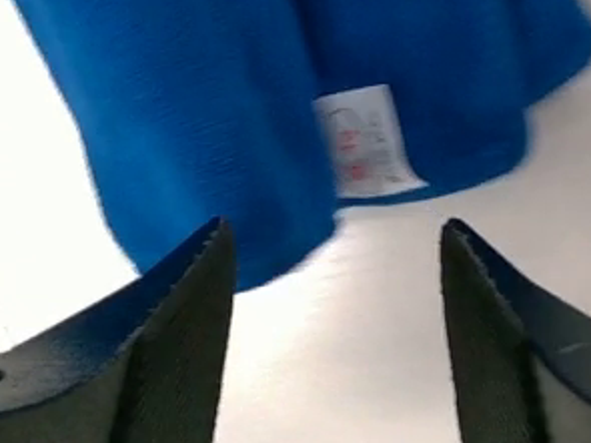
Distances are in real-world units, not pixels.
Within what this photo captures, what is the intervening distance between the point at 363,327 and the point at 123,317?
133mm

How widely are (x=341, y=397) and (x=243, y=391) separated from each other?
29mm

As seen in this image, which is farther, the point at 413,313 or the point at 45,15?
the point at 413,313

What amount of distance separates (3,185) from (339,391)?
0.116 meters

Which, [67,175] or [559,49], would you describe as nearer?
[559,49]

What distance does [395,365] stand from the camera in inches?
8.86

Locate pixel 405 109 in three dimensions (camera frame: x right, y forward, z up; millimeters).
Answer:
(28, 194, 28)

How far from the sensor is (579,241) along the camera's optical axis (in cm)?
20.4

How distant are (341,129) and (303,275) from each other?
0.047 m

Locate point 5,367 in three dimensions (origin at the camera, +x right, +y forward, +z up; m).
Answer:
(-0.029, 0.083, -0.015)

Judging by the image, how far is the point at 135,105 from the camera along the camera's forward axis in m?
0.179

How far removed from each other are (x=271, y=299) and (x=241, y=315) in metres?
0.011

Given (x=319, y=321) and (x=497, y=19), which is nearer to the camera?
(x=497, y=19)

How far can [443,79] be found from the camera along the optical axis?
189 millimetres

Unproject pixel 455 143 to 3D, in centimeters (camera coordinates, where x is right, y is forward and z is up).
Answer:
(4.0, 19.4, 2.0)

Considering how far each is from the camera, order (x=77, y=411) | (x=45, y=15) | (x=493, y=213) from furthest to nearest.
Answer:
(x=493, y=213) > (x=45, y=15) > (x=77, y=411)

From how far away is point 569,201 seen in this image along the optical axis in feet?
0.660

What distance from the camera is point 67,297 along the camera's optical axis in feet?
0.794

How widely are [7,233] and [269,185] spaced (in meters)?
0.098

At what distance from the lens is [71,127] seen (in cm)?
22.6

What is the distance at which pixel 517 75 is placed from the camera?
0.188m

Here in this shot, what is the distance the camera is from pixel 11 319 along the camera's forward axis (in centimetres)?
24.8

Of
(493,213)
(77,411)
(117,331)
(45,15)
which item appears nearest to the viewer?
(77,411)
